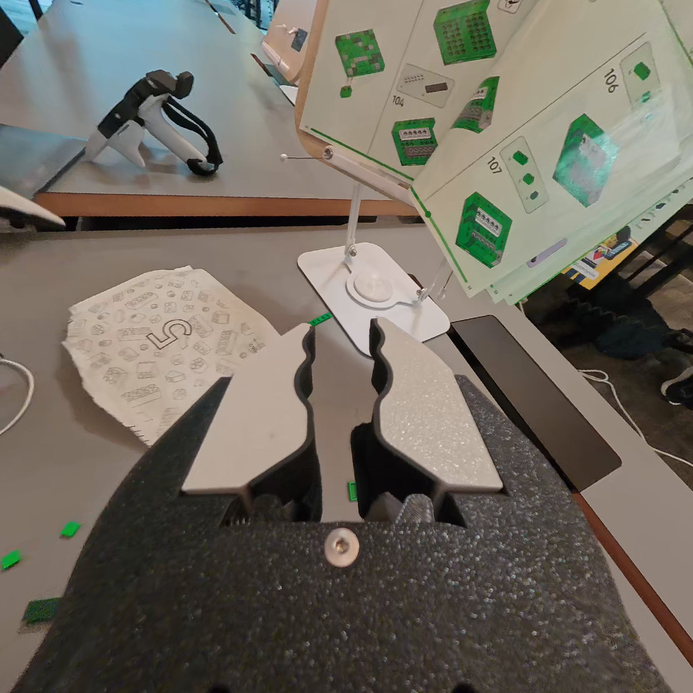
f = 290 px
Question: What distance separates pixel (221, 44) from the camera? Tell me briefly.
Answer: Maybe 1.065 metres.

Question: Estimate the true distance between pixel (190, 402) and pixel (221, 44). Tell me briefly.
Answer: Just about 1.433 metres.

Question: So which is further, pixel (661, 596) or pixel (449, 652)? Tell me briefly.
Answer: That's pixel (661, 596).

Question: How big is the depth gap between pixel (373, 354) and pixel (231, 401)? Tell me briefly.
Answer: Pixel (373, 354) sits 0.041 metres further back.

Question: Pixel (190, 402): less than 0.17 metres from camera? Yes or no?
Answer: no

Question: Tell me the distance from the viewpoint to pixel (260, 457). Tell me briefly.
Answer: It's 0.069 metres away.

Question: Now find how far pixel (231, 401) is from pixel (449, 652). Tell me briefly.
Answer: It's about 0.070 metres.

